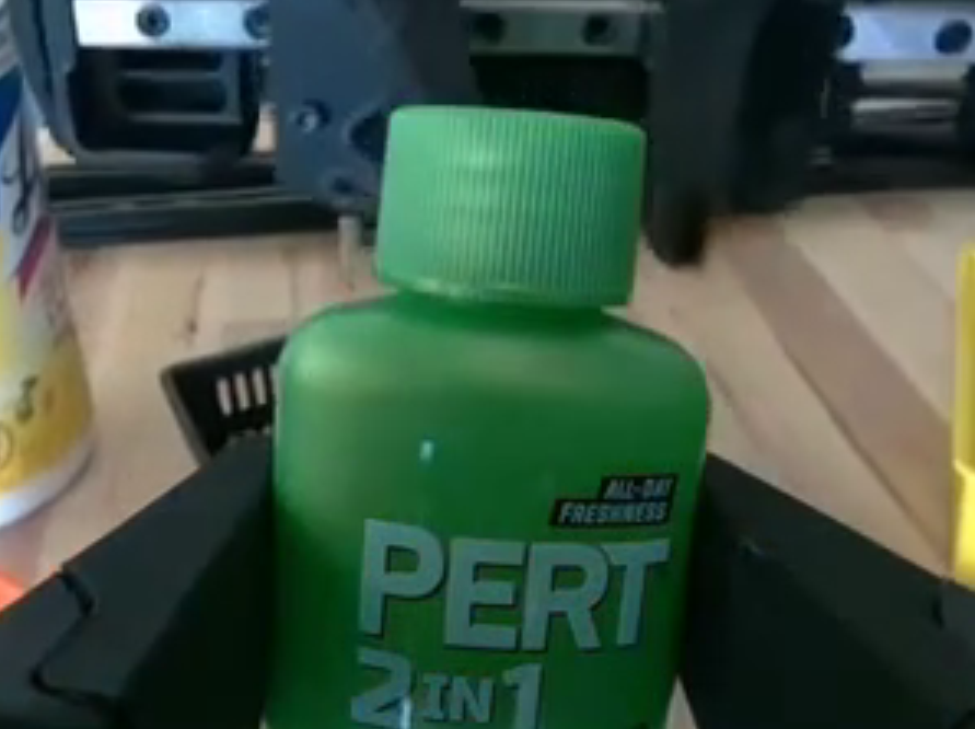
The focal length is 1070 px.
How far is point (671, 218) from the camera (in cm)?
13.4
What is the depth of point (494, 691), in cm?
8.8
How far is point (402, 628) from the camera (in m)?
0.089
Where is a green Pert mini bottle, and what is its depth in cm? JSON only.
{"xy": [490, 415], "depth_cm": 8.7}
